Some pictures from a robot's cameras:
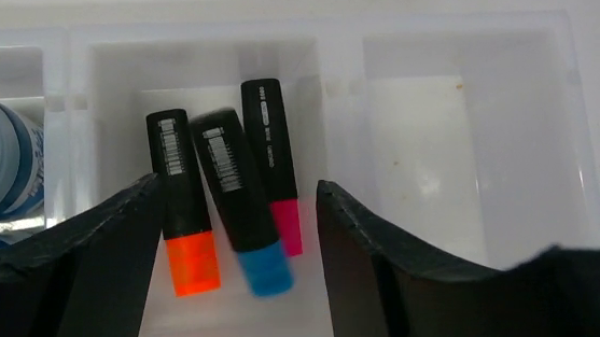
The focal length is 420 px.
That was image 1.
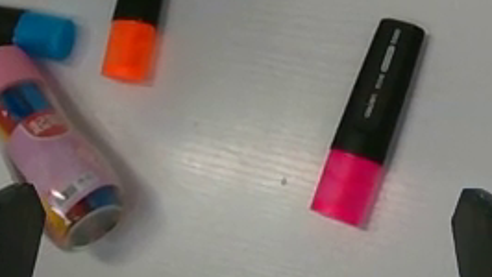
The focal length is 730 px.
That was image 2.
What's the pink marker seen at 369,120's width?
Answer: Roughly 0.03 metres.
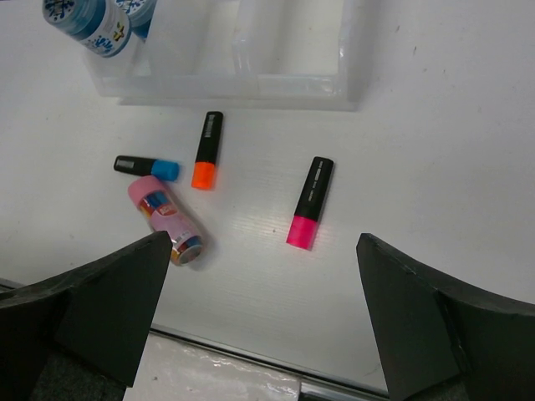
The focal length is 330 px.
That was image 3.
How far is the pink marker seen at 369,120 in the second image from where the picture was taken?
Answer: Estimated at 0.36 metres.
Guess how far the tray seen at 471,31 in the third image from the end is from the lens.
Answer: 0.20 metres or so.
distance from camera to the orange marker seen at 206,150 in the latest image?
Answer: Roughly 0.42 metres from the viewpoint.
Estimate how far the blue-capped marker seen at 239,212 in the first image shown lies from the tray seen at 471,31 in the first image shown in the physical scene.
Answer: They're about 0.15 metres apart.
